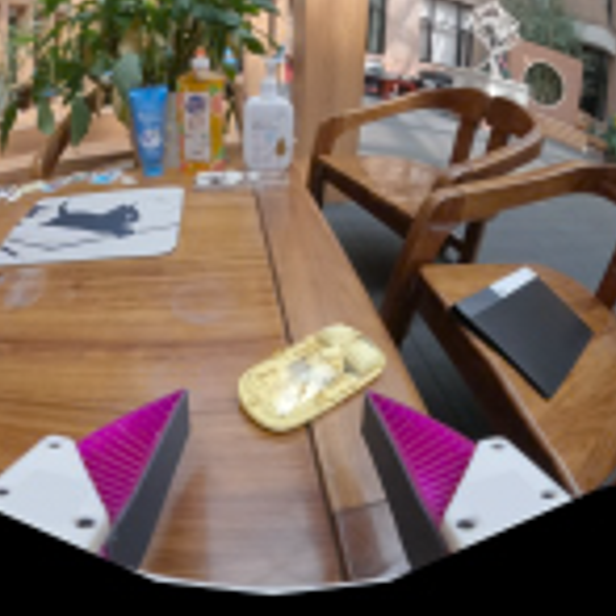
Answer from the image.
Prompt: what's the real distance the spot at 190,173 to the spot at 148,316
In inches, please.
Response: 14.7 inches.

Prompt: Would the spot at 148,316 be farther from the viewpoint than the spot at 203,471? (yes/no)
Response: Yes.

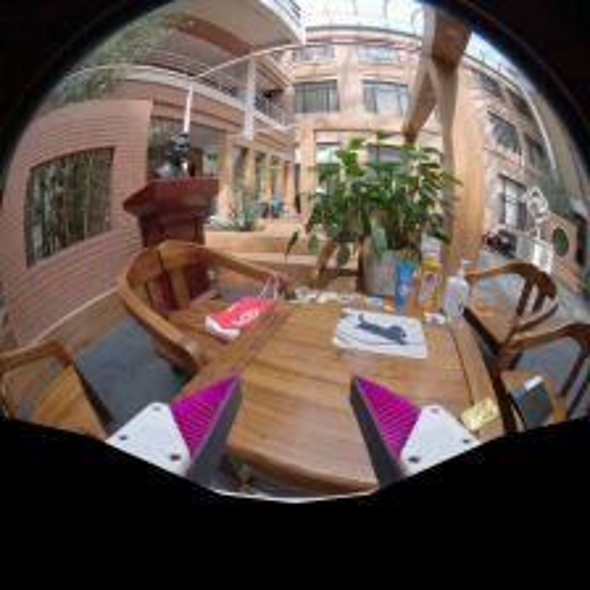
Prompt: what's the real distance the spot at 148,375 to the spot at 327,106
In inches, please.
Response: 324.0 inches.

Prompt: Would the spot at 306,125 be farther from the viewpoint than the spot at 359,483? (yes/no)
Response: Yes.

